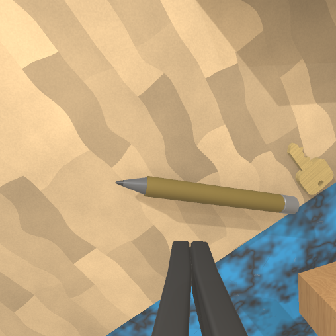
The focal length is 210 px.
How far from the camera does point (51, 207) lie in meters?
0.12

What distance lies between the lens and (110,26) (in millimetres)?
96

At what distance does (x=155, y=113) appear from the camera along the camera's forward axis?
11.0 cm

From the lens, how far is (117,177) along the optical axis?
116 millimetres

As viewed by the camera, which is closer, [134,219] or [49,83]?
[49,83]

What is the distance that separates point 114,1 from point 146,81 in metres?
0.04

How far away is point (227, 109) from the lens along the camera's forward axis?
0.12 m

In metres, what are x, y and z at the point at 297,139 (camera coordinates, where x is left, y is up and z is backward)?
(-0.079, 0.017, -0.127)

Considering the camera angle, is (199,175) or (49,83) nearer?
(49,83)

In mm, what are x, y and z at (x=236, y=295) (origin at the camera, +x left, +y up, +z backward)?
(-53, -98, -158)

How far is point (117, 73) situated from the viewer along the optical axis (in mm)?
102

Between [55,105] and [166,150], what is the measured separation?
0.196 feet

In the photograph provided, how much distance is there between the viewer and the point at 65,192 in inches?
4.48

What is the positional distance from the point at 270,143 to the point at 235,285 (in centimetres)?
10.9

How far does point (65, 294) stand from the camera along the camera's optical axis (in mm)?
131

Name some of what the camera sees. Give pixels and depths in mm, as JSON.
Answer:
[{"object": "marker", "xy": [211, 194], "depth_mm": 115}, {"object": "block", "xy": [329, 304], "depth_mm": 134}, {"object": "key", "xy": [309, 170], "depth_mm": 130}]

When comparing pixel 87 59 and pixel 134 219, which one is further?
pixel 134 219

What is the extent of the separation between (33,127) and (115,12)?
0.07 meters
